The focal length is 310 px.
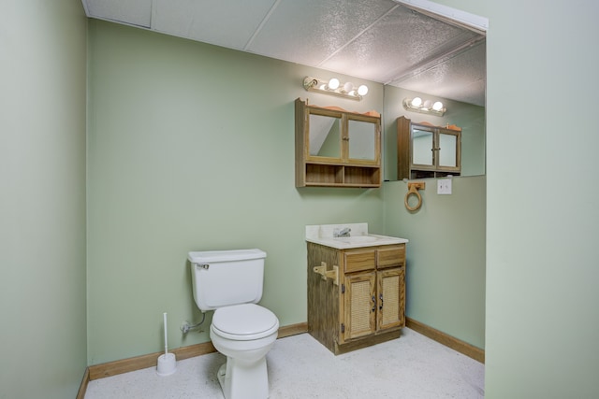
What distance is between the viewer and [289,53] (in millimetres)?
2379

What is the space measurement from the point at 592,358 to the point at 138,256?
7.48 ft

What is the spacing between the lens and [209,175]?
87.9 inches

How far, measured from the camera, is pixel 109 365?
1.93 meters

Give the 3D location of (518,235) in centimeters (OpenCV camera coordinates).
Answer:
(86, 14, 120)

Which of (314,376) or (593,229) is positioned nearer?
(593,229)

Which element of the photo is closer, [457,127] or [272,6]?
[272,6]

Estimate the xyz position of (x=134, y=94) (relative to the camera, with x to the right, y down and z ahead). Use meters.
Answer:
(-1.09, -0.69, 2.01)

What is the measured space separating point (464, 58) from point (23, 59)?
2.49 metres

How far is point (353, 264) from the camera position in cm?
221

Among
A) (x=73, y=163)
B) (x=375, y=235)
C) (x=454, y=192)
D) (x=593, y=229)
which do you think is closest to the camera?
(x=593, y=229)

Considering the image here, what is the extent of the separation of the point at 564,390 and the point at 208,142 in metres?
2.25

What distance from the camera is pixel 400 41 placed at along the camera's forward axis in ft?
7.16

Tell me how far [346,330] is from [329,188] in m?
1.16

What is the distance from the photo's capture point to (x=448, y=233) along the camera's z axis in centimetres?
234

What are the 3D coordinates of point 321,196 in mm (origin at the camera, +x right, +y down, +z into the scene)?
(192, -25, 2674)

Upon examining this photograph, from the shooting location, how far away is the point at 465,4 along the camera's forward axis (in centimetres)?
140

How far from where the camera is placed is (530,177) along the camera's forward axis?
1171 millimetres

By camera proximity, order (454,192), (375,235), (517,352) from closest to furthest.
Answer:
(517,352), (454,192), (375,235)

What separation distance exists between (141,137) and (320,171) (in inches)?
54.5

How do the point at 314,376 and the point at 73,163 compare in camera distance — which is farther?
the point at 314,376

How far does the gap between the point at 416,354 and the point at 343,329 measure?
566 mm

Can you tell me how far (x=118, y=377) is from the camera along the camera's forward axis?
191 cm
